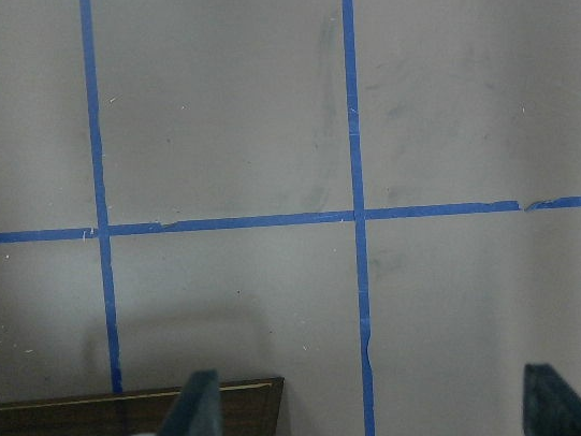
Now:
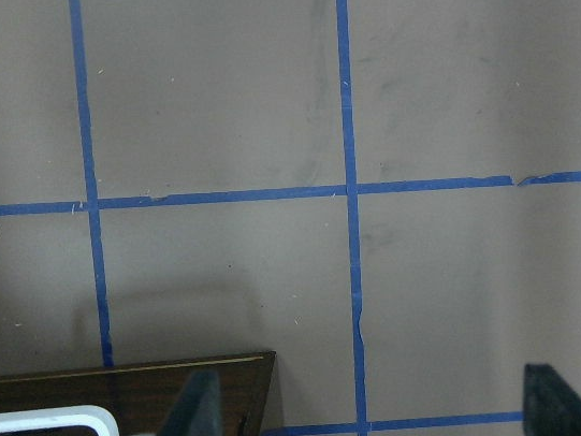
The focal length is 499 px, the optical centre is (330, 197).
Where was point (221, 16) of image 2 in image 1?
[231, 46]
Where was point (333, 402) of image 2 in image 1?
[342, 428]
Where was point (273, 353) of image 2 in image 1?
[281, 380]
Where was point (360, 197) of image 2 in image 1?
[368, 222]
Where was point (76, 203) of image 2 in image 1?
[87, 230]
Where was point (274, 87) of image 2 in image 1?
[282, 114]
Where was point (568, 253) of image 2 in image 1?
[577, 278]
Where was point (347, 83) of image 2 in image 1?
[354, 110]
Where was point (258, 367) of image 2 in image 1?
[266, 394]
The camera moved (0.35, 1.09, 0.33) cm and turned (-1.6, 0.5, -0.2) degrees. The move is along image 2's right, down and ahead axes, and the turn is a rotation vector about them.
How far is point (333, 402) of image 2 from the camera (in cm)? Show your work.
Same point in image 1: (342, 428)
Lens distortion: small
Without the rotation = (342, 428) rotated by (1.6, -0.5, 0.2) degrees = (337, 411)
Disparity in y = 411 - 402 = 9 px, too small to triangulate
Depth by eye ≈ 49.6 cm
